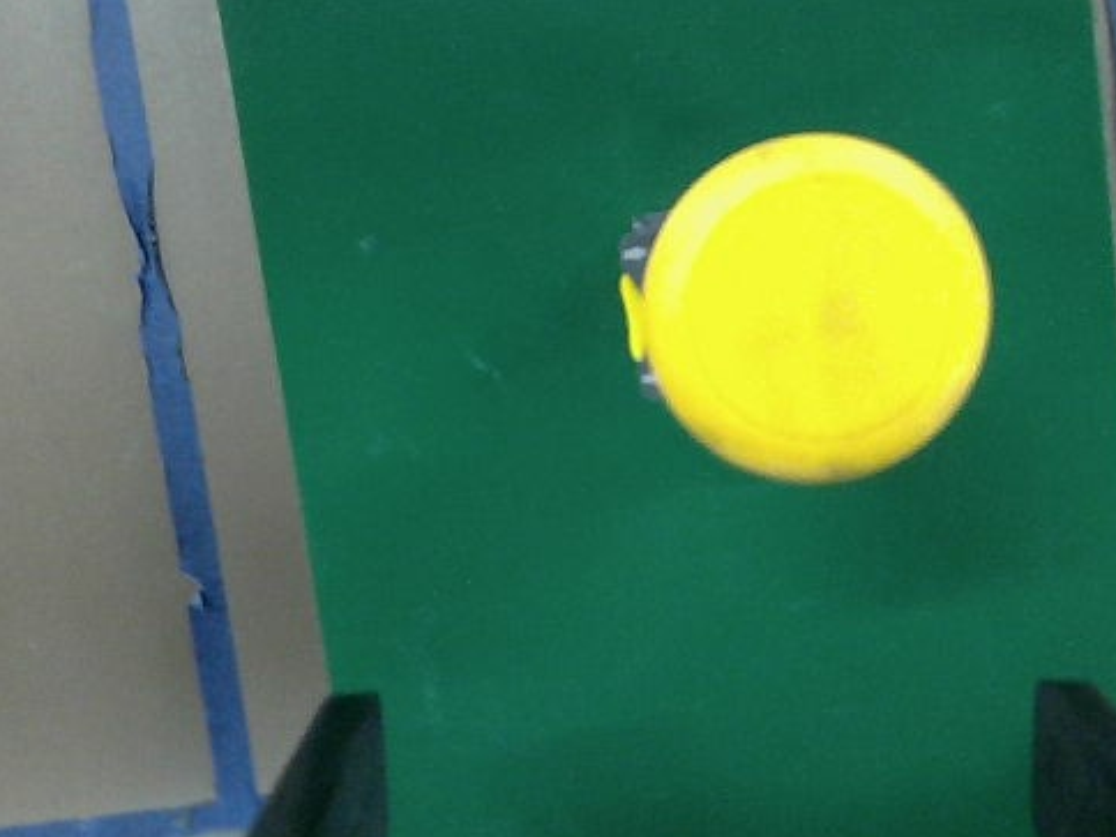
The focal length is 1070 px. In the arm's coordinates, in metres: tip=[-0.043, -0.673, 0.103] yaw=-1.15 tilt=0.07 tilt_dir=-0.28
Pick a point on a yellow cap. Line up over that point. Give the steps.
Yellow cap: at (810, 319)
Where the gripper would land: (680, 635)
Error right in the picture: about 0.011 m
Error up in the picture: about 0.060 m
Picture right, in the arm's axes = (cos(yaw), sin(yaw)) = (cos(-1.15), sin(-1.15)) = (0.408, -0.913)
Picture up, in the arm's axes = (-sin(yaw), cos(yaw)) = (0.913, 0.408)
Move = error right * picture right + error up * picture up = 0.011 * (0.408, -0.913) + 0.060 * (0.913, 0.408) = (0.059, 0.014) m
New position = tip + move = (-0.043, -0.673) + (0.059, 0.014) = (0.016, -0.659) m
Distance to move = sqrt(0.059^2 + 0.014^2) = 0.061 m
Lined up before moving (within 0.02 m)? 0.061 >= 0.02, so no
